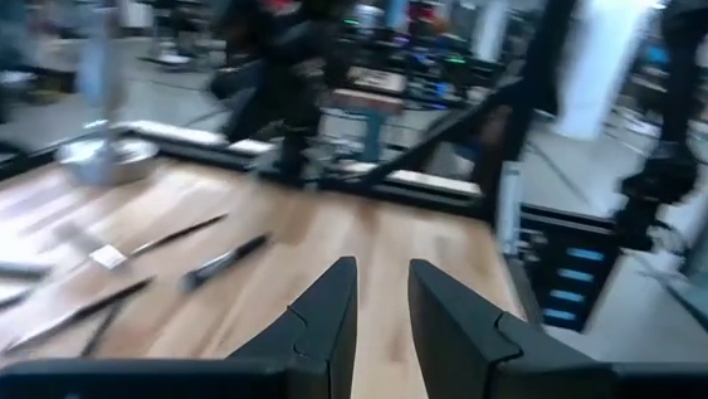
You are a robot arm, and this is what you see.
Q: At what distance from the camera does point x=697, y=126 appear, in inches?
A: 24.1
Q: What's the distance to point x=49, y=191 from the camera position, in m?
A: 0.570
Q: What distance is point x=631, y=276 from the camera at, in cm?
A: 235.5
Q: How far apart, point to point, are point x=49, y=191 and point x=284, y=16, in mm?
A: 439
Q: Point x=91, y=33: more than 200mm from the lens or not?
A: yep
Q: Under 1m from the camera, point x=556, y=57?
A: yep
